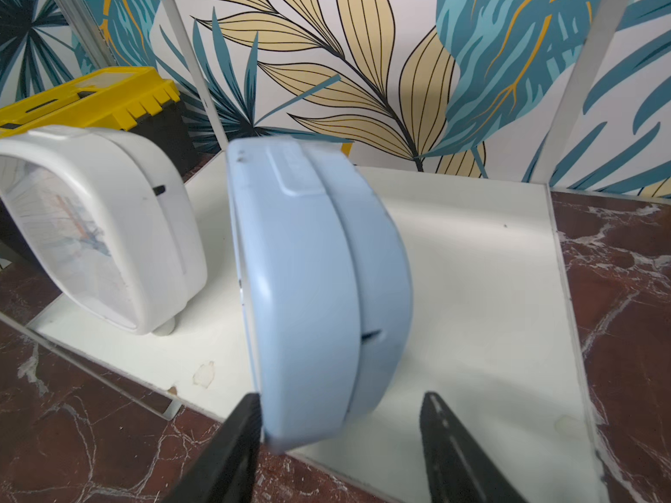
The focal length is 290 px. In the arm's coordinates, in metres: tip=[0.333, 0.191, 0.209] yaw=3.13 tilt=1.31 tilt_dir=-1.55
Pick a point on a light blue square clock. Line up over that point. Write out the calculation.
Light blue square clock: pixel (317, 278)
Going straight down, the gripper lands at: (340, 407)
Gap right in the picture ≈ 0.000 m
Gap up in the picture ≈ 0.008 m
Picture right, in the arm's axes = (cos(yaw), sin(yaw)) = (cos(3.13), sin(3.13)) = (-1.000, 0.012)
Picture up, in the arm's axes = (-sin(yaw), cos(yaw)) = (-0.012, -1.000)
Move = gap right × picture right + gap up × picture up = 0.000 × (-1.000, 0.012) + 0.008 × (-0.012, -1.000) = (0.000, -0.008) m
Goal = tip + move = (0.333, 0.191) + (0.000, -0.008) = (0.333, 0.183) m
Length of the move = √(0.000² + (-0.008)²) = 0.008 m
Lined up already (within 0.02 m)? 0.008 < 0.02, so yes
